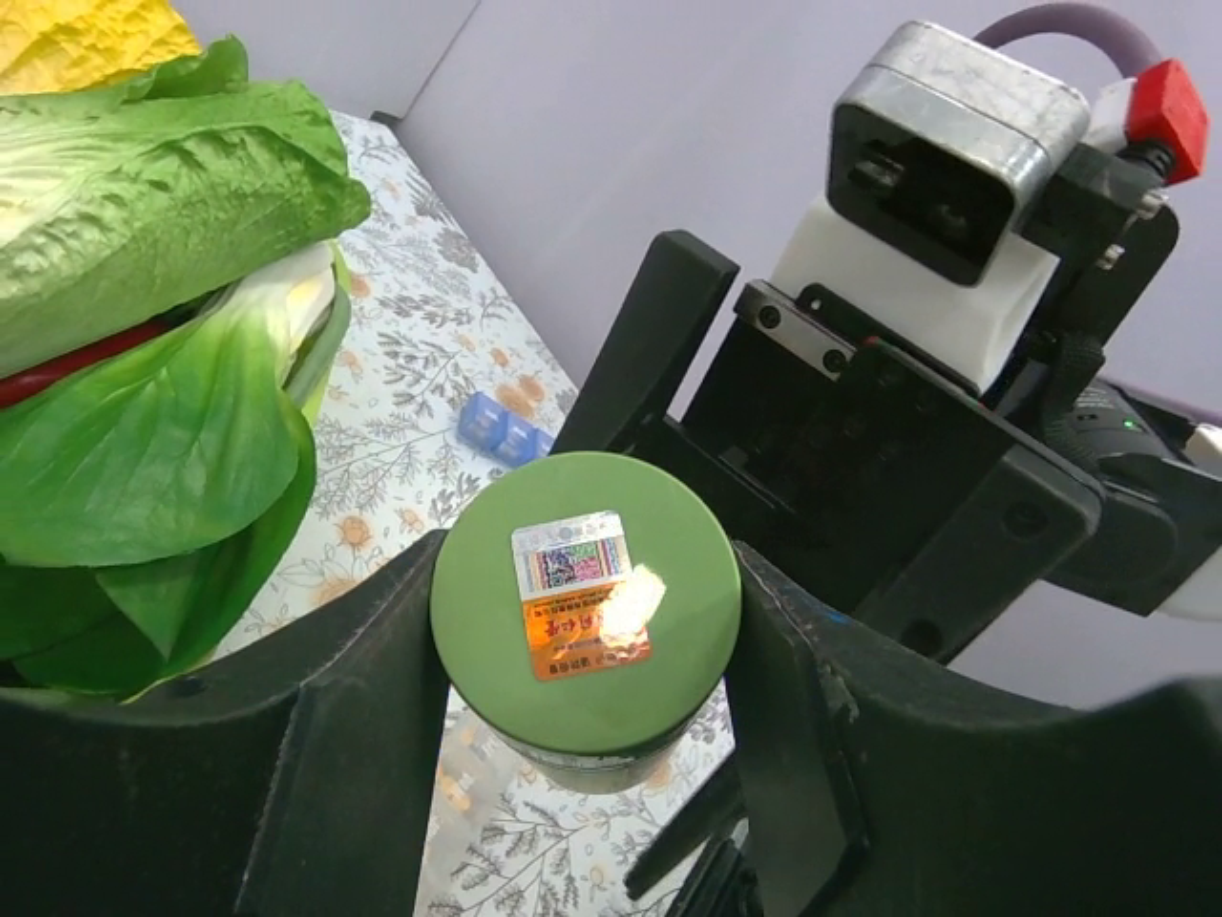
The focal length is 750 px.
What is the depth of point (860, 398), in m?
0.174
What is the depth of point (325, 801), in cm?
7.6
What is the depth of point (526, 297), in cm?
78.9
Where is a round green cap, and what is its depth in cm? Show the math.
Position in the image: (600, 711)
Endpoints: (432, 603), (739, 603)
Apparent size = 739 - 432 = 307 px
True size ≈ 4.8 cm
Depth = focal length × true size / apparent size = 750 × 4.8 / 307 = 11.7 cm
